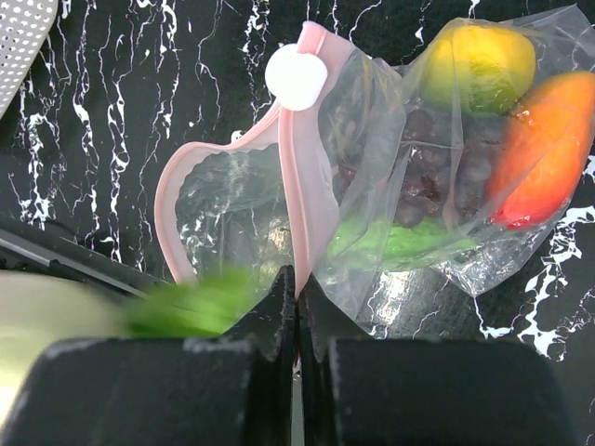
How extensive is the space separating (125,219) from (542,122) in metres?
0.438

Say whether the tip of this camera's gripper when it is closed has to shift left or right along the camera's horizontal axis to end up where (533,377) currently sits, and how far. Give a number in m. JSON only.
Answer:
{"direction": "right", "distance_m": 0.023}

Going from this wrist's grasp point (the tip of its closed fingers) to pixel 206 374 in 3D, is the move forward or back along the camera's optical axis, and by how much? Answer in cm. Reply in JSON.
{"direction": "back", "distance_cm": 11.7}

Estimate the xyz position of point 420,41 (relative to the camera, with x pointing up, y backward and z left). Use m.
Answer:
(0.154, -0.299, -0.099)

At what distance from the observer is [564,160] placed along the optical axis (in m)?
0.248

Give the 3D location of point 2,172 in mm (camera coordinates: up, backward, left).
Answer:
(77, -509, 423)

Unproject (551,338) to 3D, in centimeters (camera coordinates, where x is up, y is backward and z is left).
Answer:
(-9.8, -31.7, -22.1)

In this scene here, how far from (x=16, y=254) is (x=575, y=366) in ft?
2.272

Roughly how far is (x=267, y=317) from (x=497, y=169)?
0.240 meters

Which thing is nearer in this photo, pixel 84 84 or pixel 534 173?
pixel 534 173

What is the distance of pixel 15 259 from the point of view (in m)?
0.524

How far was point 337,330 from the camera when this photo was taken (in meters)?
0.084

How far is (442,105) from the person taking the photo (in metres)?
0.279

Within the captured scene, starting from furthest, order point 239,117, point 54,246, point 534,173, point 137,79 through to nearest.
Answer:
point 54,246, point 137,79, point 239,117, point 534,173

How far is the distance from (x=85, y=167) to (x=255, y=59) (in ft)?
0.864

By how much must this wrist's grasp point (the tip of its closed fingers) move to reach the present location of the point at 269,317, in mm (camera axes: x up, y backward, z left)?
(-3, 57, 6)

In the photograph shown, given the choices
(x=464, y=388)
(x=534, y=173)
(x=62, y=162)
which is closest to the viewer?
(x=464, y=388)

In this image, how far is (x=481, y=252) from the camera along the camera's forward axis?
1.025 ft

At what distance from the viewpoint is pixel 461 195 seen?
0.939 ft

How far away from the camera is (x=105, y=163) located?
44.1 cm

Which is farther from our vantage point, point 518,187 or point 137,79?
point 137,79

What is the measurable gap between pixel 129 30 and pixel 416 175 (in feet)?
1.116

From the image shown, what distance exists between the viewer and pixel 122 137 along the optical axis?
0.424 m

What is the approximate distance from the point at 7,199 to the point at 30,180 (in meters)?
0.062

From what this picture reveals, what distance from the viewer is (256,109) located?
1.182ft

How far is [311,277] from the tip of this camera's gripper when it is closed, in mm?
22

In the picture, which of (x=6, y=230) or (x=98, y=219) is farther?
(x=6, y=230)
